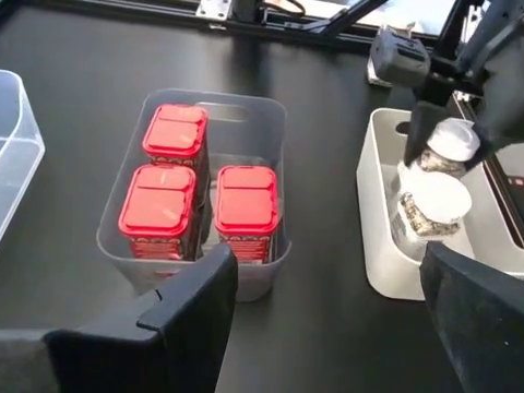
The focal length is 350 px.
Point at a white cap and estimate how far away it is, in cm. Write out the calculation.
Pixel: (453, 141)
Edges: (435, 127), (475, 150)
Size in pixels = √((475 − 435)² + (150 − 127)²) = 46 px
Physical size ≈ 3.8 cm
Distance = focal length × physical size / size in pixels = 350 × 3.8 / 46 = 28.9 cm
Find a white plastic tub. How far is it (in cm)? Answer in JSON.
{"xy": [483, 241], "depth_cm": 38.0}
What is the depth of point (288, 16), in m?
0.638
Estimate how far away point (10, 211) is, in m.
0.328
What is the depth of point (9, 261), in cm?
30.7
